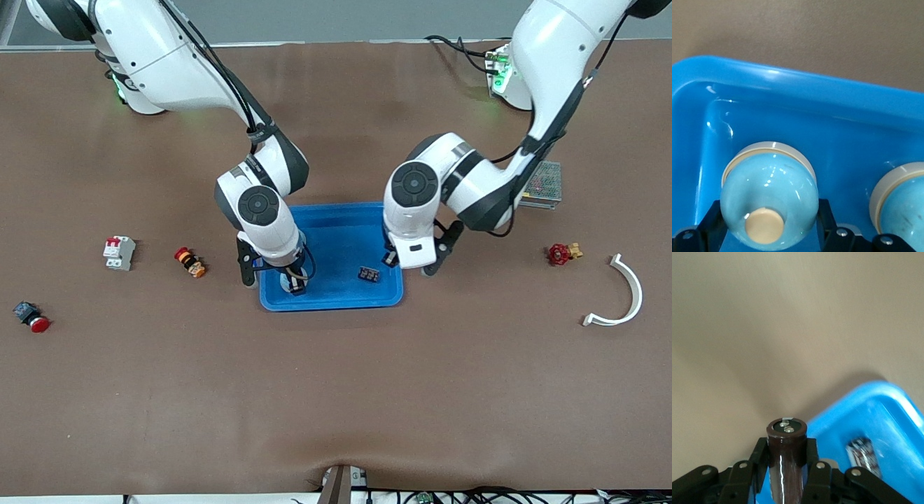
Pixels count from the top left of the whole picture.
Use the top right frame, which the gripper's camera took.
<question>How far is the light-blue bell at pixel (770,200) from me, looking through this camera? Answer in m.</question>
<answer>0.122</answer>
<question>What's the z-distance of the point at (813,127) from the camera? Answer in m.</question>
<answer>0.159</answer>
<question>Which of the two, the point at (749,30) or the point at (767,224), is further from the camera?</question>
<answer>point at (749,30)</answer>
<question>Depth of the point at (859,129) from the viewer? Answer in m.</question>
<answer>0.159</answer>
